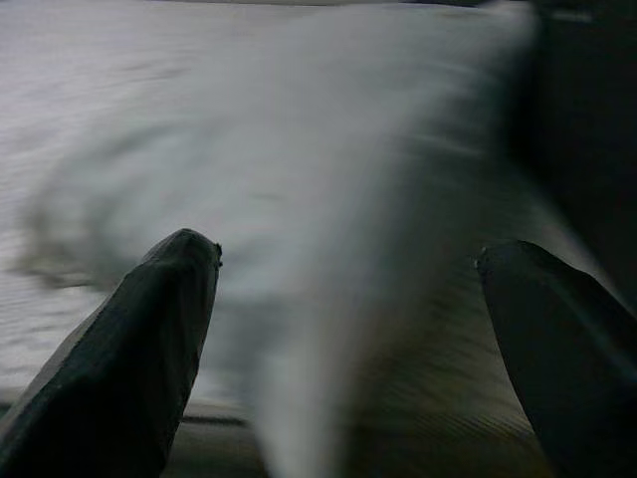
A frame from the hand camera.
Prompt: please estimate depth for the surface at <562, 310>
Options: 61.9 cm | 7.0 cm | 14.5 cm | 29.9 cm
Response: 7.0 cm

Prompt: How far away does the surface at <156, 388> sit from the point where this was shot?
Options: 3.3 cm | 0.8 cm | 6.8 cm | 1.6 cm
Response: 6.8 cm

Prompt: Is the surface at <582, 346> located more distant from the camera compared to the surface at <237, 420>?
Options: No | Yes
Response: No

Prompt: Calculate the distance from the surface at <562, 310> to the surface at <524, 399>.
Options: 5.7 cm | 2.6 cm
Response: 2.6 cm

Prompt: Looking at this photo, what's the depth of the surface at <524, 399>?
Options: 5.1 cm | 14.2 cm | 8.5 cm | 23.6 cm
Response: 8.5 cm

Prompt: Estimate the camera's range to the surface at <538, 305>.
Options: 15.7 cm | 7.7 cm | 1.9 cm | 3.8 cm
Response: 7.7 cm

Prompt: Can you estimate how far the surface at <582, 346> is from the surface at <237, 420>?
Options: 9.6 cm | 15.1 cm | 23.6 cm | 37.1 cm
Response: 23.6 cm

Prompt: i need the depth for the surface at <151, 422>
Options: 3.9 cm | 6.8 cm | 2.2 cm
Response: 6.8 cm

